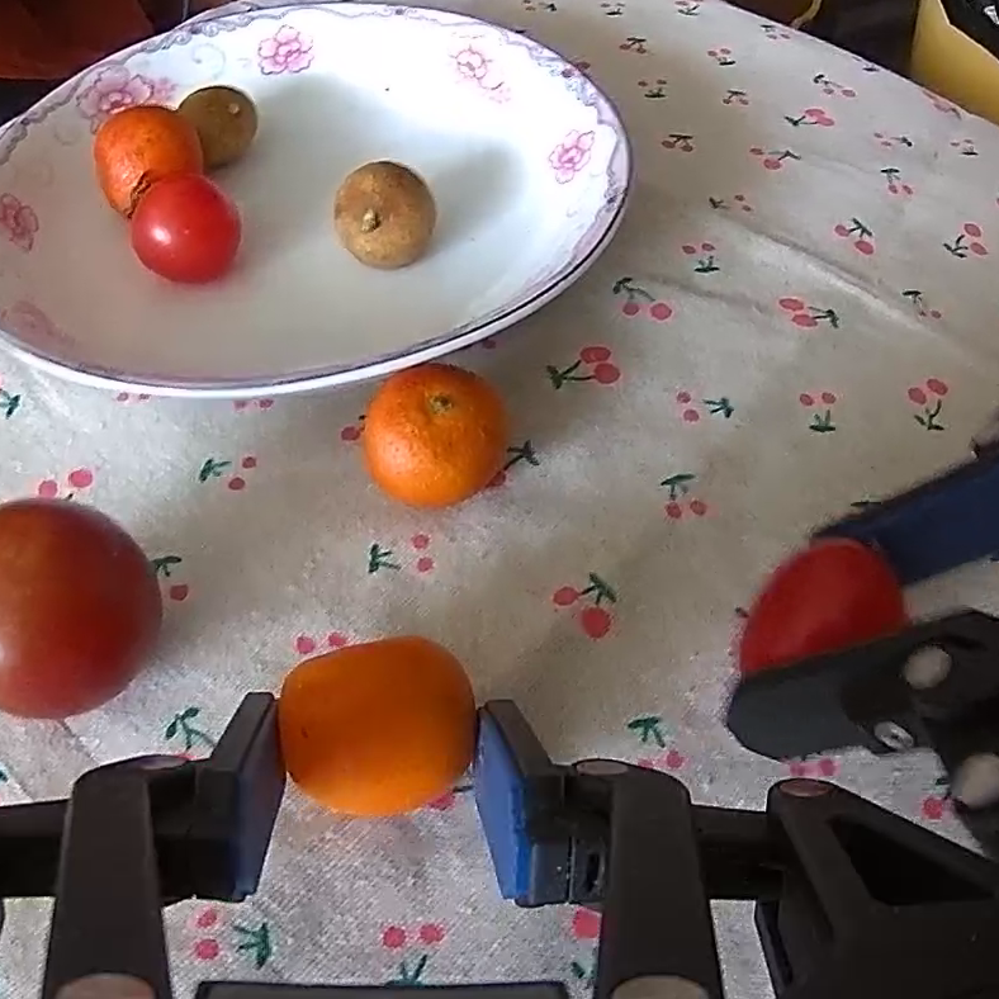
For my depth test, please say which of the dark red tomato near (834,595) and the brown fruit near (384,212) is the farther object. the brown fruit
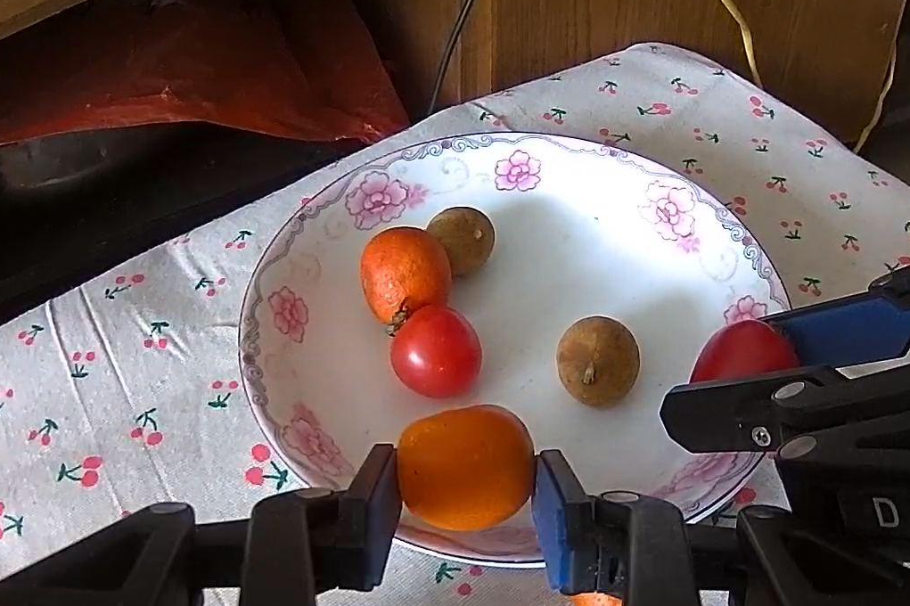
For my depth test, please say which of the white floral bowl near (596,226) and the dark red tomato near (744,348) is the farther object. the white floral bowl
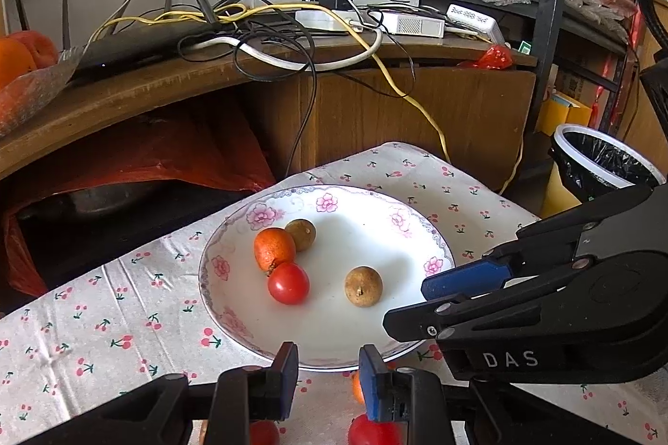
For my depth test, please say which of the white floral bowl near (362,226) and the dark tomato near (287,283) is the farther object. the white floral bowl
